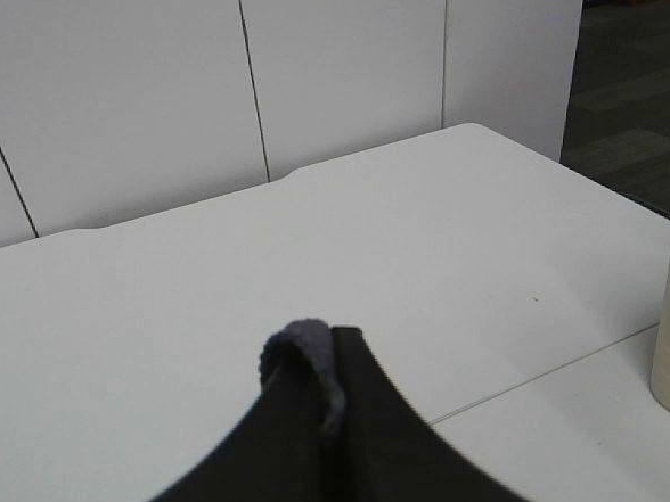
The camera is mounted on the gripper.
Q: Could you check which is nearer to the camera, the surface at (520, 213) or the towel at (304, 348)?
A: The towel at (304, 348)
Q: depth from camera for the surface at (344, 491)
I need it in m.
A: 0.091 meters
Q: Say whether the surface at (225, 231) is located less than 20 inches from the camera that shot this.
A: No
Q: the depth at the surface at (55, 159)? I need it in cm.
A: 88.3 centimeters
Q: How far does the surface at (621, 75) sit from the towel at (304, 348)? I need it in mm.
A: 3671 millimeters
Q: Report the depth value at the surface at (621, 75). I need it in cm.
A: 322.4 centimeters
